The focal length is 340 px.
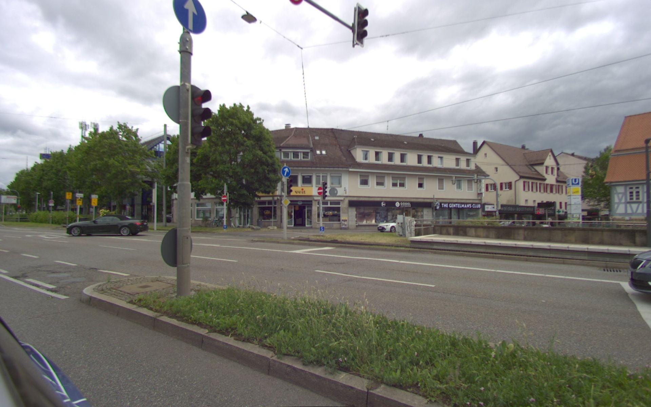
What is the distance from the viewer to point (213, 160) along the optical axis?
3038cm

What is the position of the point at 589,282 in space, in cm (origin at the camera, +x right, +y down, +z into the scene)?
(598, 173, 752)

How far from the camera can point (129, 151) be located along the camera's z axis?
1815 inches

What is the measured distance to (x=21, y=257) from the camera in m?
12.6

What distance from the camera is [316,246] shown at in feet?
58.6

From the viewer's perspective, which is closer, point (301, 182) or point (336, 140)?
point (301, 182)

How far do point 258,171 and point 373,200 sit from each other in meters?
15.6

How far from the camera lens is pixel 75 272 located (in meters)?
9.15

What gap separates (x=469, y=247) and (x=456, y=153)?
3370cm

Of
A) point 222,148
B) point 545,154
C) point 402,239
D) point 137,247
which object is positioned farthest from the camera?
point 545,154

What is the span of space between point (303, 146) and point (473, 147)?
32450 millimetres

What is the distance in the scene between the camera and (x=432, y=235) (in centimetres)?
2033

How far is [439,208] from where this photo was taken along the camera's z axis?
42.3 metres

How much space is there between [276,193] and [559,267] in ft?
79.9

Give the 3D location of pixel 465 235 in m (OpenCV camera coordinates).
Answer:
(7.73, 1.72, 18.08)

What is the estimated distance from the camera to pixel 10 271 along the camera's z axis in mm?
9377

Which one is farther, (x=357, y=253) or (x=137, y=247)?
(x=137, y=247)

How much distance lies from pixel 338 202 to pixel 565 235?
25.2m

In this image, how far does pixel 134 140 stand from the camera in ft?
158

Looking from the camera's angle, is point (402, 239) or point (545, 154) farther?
point (545, 154)

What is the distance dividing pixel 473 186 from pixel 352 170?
1810cm

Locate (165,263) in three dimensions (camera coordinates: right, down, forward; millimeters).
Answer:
(-5085, 1934, 11105)

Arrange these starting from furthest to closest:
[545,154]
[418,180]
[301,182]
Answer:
1. [545,154]
2. [418,180]
3. [301,182]
